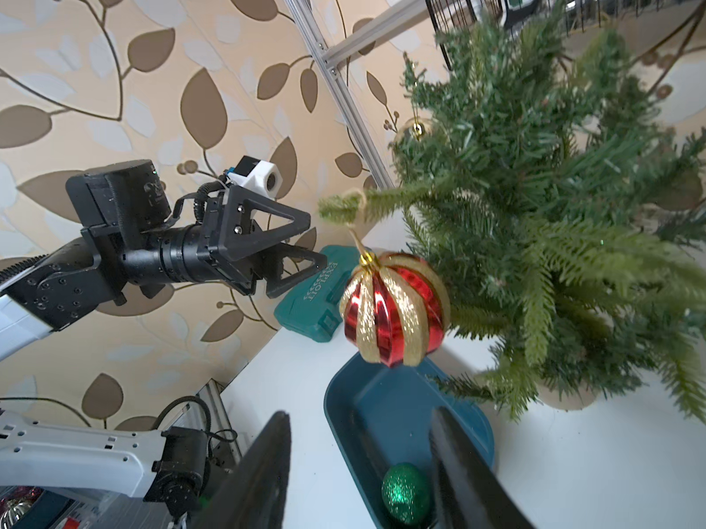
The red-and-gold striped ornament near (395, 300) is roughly 0.073 meters across.
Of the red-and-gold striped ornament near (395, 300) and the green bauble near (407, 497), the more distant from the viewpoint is the green bauble.
